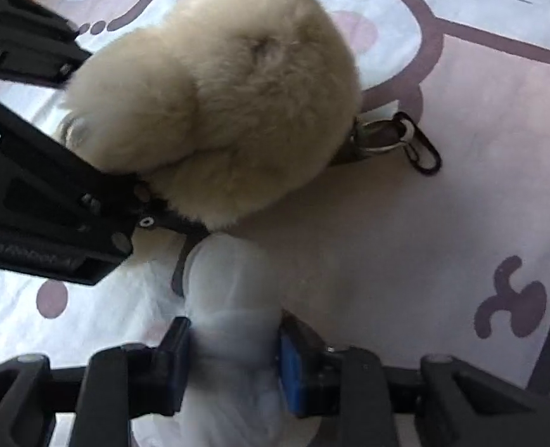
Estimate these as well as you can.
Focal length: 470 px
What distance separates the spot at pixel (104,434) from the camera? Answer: 6.2 cm
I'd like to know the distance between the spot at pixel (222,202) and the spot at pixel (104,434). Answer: 10.9 cm
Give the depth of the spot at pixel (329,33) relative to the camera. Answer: 15.7 cm
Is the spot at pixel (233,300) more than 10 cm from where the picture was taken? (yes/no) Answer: Yes
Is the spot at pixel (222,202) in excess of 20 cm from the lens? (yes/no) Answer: No
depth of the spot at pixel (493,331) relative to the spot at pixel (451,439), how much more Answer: 10.5 cm
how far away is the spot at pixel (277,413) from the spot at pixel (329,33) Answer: 12.5 cm
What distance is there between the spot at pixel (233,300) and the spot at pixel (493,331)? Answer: 11.0 cm
